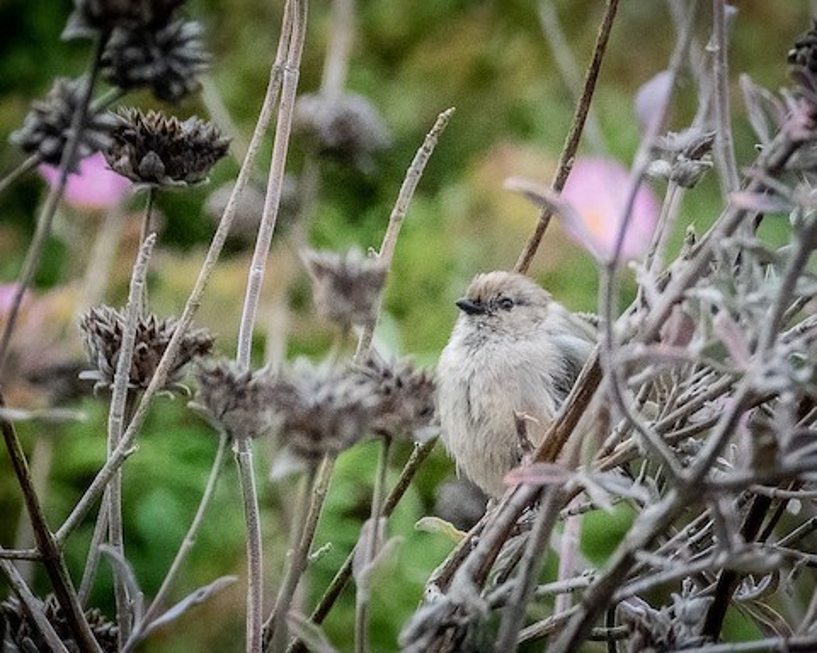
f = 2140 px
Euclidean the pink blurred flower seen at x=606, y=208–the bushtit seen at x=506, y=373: 18.8 centimetres.
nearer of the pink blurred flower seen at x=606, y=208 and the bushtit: The bushtit.
